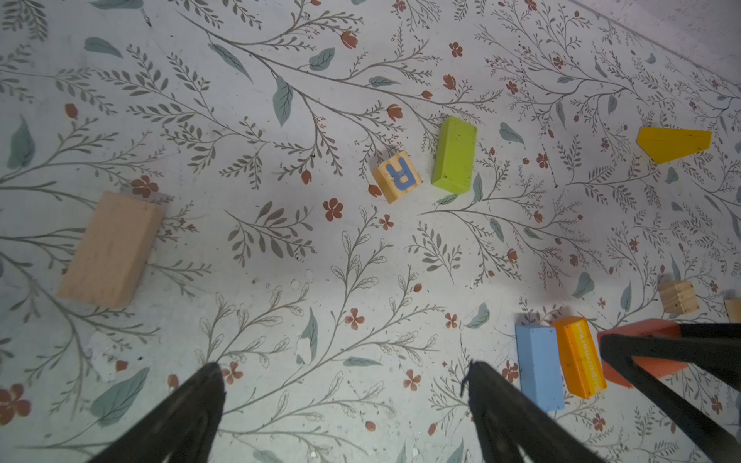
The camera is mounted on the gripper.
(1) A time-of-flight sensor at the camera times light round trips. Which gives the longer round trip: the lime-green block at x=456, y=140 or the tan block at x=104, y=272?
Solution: the lime-green block
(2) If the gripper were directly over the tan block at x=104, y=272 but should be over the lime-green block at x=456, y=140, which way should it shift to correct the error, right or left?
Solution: right
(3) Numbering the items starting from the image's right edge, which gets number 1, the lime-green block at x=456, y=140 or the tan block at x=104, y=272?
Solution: the lime-green block
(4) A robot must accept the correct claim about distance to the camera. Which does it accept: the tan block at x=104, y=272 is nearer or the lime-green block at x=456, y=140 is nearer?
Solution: the tan block is nearer
